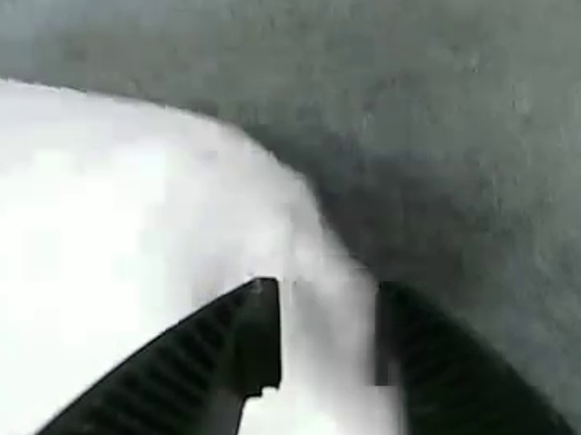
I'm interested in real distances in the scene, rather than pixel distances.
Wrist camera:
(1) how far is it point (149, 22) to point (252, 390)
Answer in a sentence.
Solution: My estimate is 225 millimetres.
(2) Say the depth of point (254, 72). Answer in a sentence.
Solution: The camera is 310 millimetres from point (254, 72).
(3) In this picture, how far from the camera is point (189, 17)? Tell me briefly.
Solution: Roughly 314 millimetres from the viewpoint.
